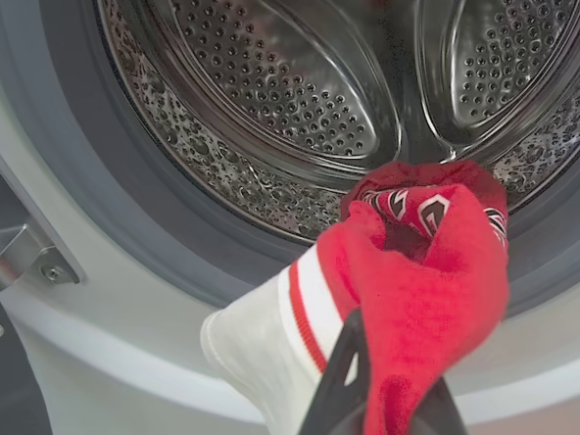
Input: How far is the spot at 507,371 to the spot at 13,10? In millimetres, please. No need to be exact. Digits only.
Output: 317
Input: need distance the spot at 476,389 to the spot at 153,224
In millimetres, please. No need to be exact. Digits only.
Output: 227
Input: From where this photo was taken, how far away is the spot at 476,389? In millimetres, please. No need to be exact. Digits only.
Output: 298
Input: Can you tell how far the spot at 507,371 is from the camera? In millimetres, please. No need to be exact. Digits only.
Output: 284
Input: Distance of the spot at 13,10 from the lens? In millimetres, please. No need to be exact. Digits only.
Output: 222
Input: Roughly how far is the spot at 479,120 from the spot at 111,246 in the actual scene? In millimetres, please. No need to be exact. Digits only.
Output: 461
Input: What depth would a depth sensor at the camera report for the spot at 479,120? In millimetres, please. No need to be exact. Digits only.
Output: 575
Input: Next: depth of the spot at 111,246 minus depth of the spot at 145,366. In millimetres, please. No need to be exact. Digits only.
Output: -44
